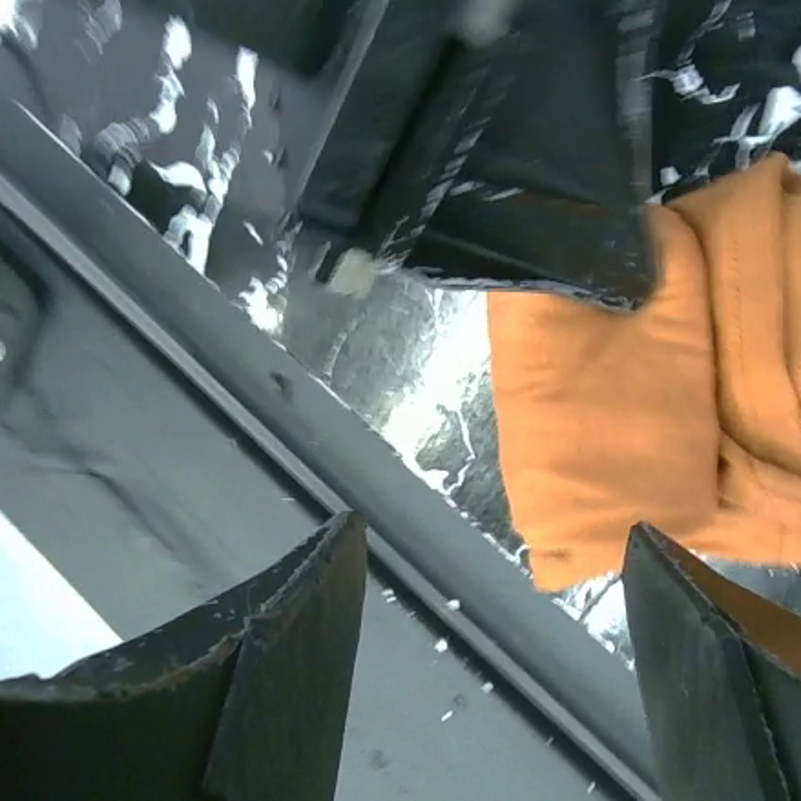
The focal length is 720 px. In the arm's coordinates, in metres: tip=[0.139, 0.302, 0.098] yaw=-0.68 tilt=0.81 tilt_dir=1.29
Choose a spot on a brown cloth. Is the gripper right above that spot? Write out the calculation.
Brown cloth: pixel (776, 387)
Where the gripper would land: (559, 494)
Offset right in the image ≈ 0.054 m
Offset up in the image ≈ 0.029 m
Image right, in the arm's axes = (cos(yaw), sin(yaw)) = (cos(-0.68), sin(-0.68)) = (0.778, -0.629)
Image up, in the arm's axes = (-sin(yaw), cos(yaw)) = (0.629, 0.778)
Move = offset right × image right + offset up × image up = 0.054 × (0.778, -0.629) + 0.029 × (0.629, 0.778) = (0.060, -0.011) m
Goal = tip + move = (0.139, 0.302) + (0.060, -0.011) = (0.199, 0.291) m
Length of the move = √(0.060² + (-0.011)²) = 0.061 m
Lined up (within 0.02 m)? 0.061 ≥ 0.02, so no
